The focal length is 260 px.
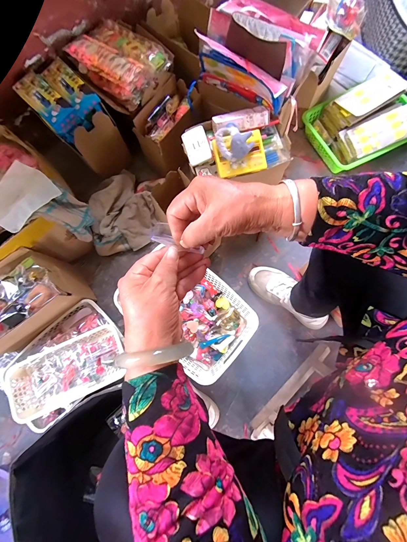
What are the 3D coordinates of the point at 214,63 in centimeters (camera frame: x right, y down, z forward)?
(2.7, -48.7, 61.3)

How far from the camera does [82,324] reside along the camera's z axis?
26.77 inches

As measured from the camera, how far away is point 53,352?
24.78 inches

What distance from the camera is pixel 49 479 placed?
2.035 ft

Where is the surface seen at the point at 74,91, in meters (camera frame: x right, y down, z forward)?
(-0.338, -0.468, 0.681)

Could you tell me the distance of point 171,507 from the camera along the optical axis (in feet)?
0.66

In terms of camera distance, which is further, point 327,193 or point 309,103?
point 309,103

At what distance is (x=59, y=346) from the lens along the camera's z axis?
0.64 m

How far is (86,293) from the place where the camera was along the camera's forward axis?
0.74 metres

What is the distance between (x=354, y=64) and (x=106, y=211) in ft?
3.23

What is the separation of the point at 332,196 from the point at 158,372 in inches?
8.89

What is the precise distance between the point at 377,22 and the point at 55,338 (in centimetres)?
140.0

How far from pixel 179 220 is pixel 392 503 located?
0.880 ft

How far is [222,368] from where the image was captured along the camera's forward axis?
1.817 feet

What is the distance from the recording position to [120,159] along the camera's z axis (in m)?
0.83

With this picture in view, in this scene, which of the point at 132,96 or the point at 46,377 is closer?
the point at 46,377

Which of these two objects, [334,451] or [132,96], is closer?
[334,451]

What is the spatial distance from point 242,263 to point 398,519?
680mm

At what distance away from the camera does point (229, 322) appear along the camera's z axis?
629 millimetres

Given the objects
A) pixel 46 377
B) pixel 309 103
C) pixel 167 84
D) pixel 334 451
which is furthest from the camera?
pixel 309 103

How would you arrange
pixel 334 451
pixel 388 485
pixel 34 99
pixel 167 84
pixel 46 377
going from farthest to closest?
pixel 167 84 → pixel 34 99 → pixel 46 377 → pixel 334 451 → pixel 388 485

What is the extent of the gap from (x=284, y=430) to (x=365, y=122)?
85.8 centimetres

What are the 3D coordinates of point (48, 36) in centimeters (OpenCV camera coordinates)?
(-42.2, -63.8, 70.9)
